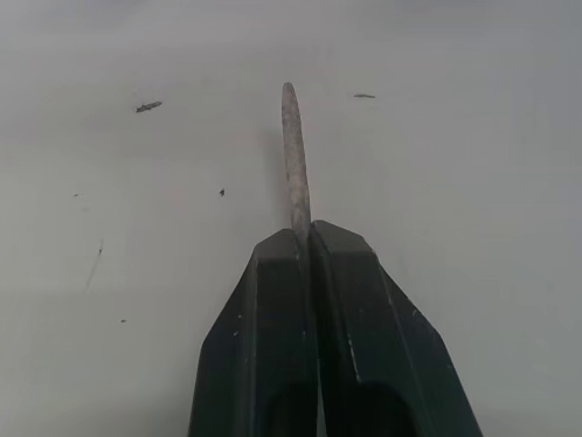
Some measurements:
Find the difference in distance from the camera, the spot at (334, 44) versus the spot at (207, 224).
About 1.5 inches
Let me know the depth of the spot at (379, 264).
About 3.0 inches
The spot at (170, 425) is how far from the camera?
About 3.4 inches
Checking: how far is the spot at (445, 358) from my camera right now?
About 2.6 inches
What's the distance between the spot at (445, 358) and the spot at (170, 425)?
About 2.1 inches
